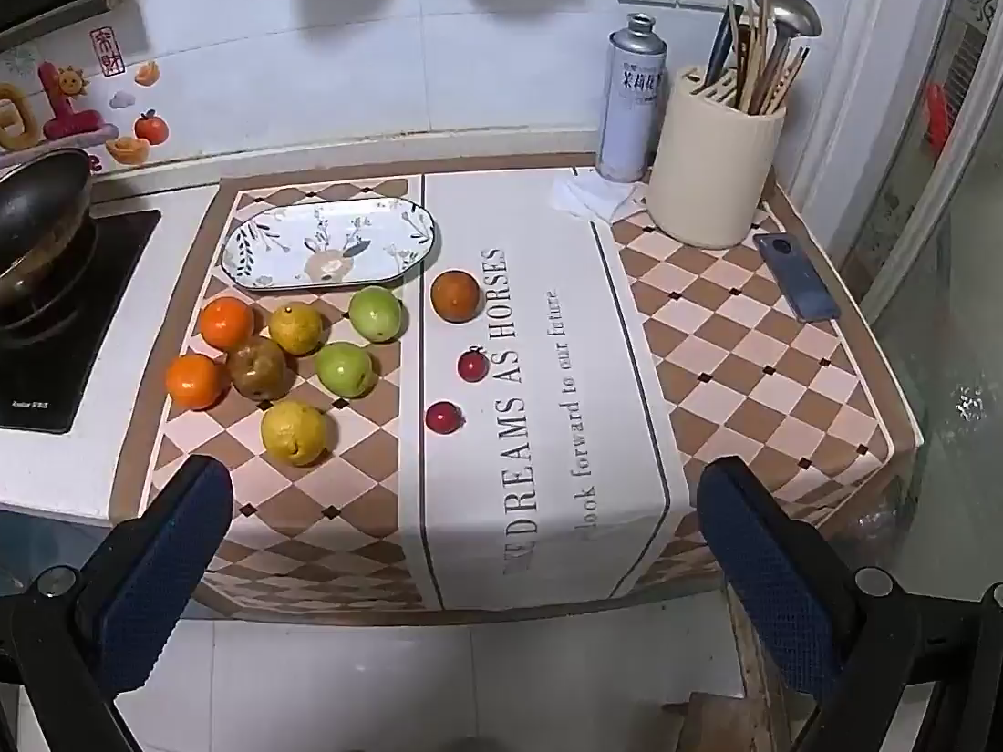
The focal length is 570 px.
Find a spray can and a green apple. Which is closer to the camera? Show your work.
Spray can: pixel (636, 52), depth ~ 64.3 cm
Green apple: pixel (342, 365), depth ~ 54.3 cm
Depths: 54.3 < 64.3
Closer: green apple
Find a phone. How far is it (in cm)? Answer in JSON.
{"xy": [793, 270], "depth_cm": 64.9}
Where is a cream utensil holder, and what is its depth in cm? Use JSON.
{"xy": [712, 163], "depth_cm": 60.5}
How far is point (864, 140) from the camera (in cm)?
66.3
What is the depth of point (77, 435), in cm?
52.7
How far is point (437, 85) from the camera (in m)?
0.760
